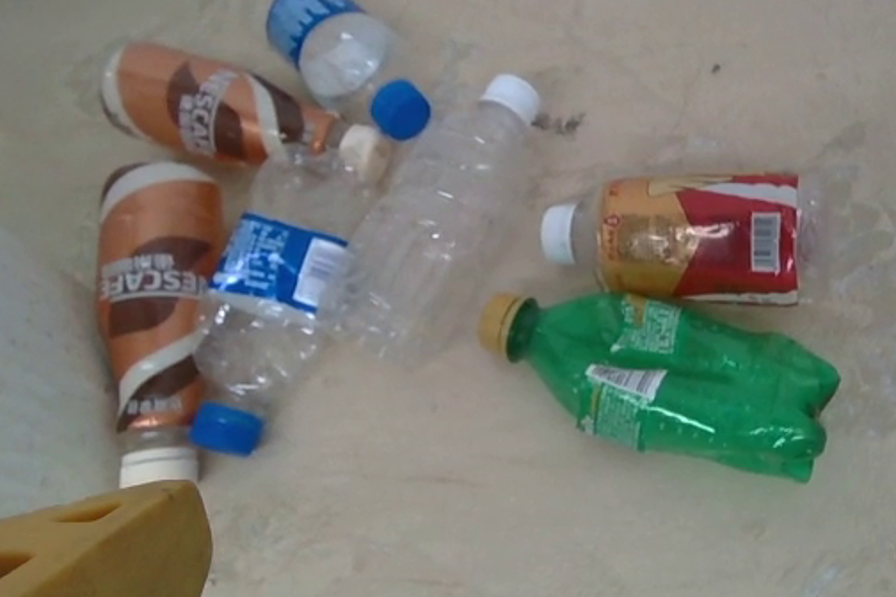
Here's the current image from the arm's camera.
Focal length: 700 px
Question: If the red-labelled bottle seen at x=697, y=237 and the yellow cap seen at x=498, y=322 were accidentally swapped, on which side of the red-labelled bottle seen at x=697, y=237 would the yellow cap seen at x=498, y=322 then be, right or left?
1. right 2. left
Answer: 1.

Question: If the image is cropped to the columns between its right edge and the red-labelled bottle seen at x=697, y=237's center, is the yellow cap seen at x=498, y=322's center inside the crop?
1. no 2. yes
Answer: 1.

